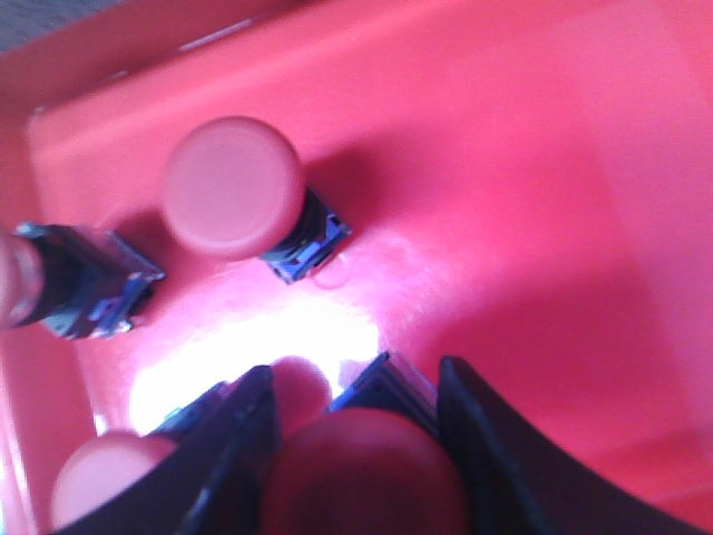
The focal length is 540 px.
Which of the surface at (232, 117) and the surface at (77, 394) is the camera farther from? Tell me briefly.
It would be the surface at (77, 394).
Which of the surface at (591, 144) and the surface at (201, 58) is the camera farther from? Tell me briefly.
It would be the surface at (201, 58).
Which of the surface at (666, 84) and the surface at (105, 358) is the camera farther from? Tell me briefly.
It would be the surface at (105, 358).
Report the depth value at the surface at (529, 122). A rough figure will do. Tell me briefly.
Maybe 202 millimeters.
In three-dimensional space, how far apart are the surface at (591, 144) and the surface at (232, 117)? A rough figure will do. Tell me briefly.
Estimated: 128 millimeters.
Give the 3D distance separating the surface at (77, 394) and the surface at (666, 84). A rough figure will do. Tell me briefly.
About 256 millimeters.
